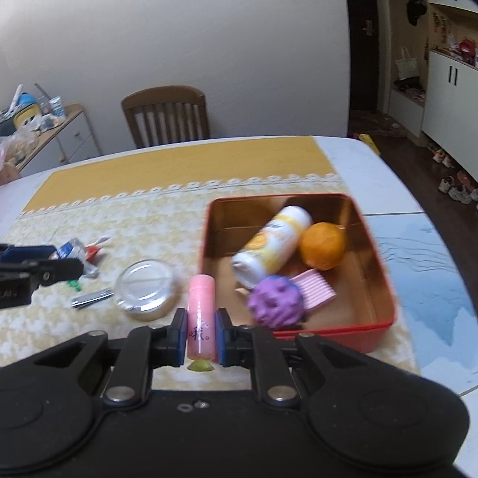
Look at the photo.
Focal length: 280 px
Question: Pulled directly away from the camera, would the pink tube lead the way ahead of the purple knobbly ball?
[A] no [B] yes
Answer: [A] no

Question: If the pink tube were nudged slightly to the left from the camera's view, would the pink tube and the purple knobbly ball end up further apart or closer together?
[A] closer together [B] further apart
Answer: [B] further apart

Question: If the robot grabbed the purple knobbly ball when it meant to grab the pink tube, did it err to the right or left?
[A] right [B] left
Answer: [A] right

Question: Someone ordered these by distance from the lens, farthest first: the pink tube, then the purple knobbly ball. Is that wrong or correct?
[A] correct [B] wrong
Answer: [B] wrong

